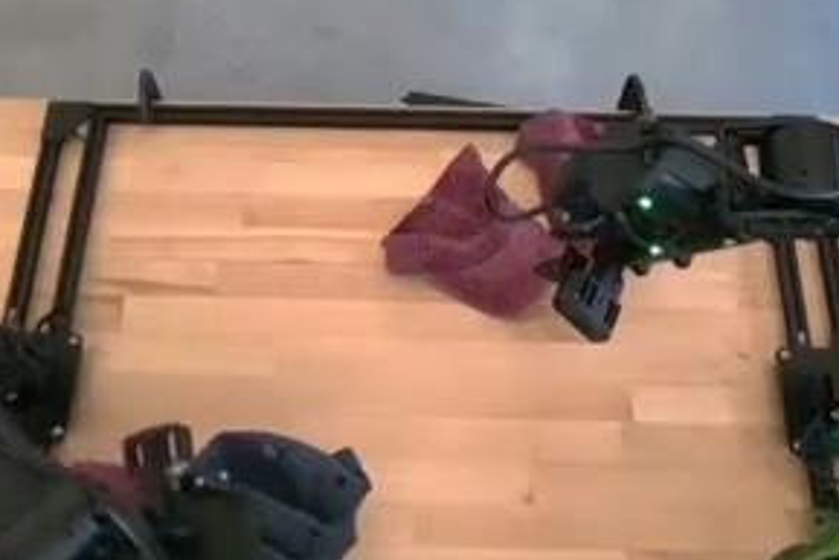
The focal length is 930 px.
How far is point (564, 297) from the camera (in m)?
0.704
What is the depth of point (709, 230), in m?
0.663
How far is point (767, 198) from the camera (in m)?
0.618
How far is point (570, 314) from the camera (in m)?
0.711
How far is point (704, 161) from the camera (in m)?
0.618
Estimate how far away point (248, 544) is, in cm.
66.9
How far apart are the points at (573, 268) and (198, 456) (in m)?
0.330
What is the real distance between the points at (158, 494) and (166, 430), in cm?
5.0
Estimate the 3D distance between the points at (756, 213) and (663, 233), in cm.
9.1
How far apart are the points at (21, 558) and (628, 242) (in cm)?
47.4
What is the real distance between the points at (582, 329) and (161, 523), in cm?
34.6
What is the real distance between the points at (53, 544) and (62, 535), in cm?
0.7
